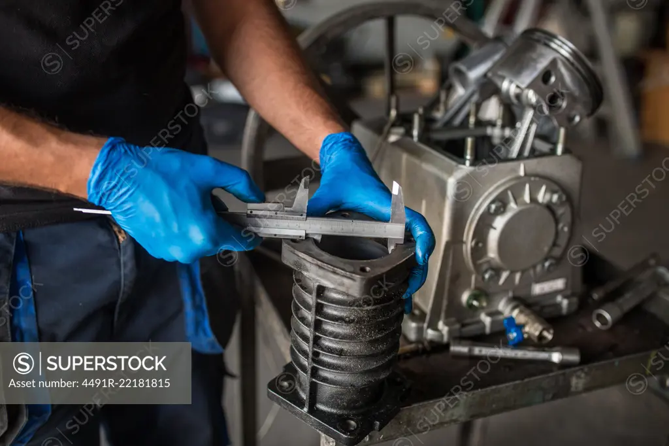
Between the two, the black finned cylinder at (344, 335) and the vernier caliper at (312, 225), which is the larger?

The vernier caliper, by longest dimension.

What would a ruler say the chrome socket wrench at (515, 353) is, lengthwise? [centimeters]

I'd put the chrome socket wrench at (515, 353) at 12.6 cm.

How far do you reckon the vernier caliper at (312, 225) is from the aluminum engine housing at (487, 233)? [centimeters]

About 23.0 cm, straight-line.

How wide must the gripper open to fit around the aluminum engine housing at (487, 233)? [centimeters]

My estimate is 23.8 cm.

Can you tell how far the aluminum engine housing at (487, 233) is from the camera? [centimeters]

Somewhere near 92.8 cm.

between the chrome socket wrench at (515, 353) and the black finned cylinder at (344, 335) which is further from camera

The more distant is the chrome socket wrench.

